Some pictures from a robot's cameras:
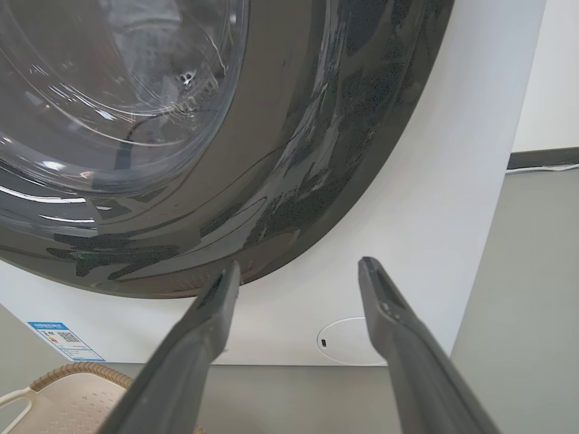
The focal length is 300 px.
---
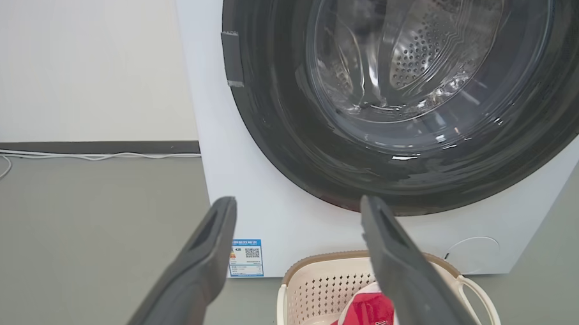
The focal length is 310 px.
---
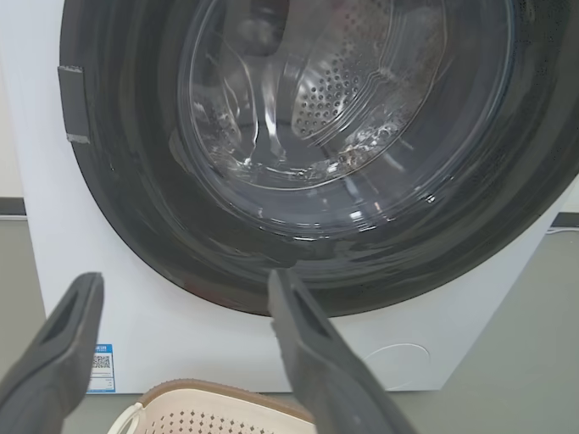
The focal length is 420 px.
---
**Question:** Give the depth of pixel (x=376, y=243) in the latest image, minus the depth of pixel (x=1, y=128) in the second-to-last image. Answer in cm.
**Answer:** -58.8

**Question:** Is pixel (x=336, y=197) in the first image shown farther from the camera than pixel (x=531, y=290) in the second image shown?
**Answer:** No.

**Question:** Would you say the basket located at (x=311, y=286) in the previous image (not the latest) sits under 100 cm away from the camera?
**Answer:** Yes.

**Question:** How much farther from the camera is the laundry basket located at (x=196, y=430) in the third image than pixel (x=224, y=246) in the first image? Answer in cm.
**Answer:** 28.4

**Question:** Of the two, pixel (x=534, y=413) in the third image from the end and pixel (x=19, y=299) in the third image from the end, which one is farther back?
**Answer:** pixel (x=19, y=299) in the third image from the end

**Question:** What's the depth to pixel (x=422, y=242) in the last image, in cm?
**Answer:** 48.7

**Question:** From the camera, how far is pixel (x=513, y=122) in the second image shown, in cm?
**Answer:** 41.7

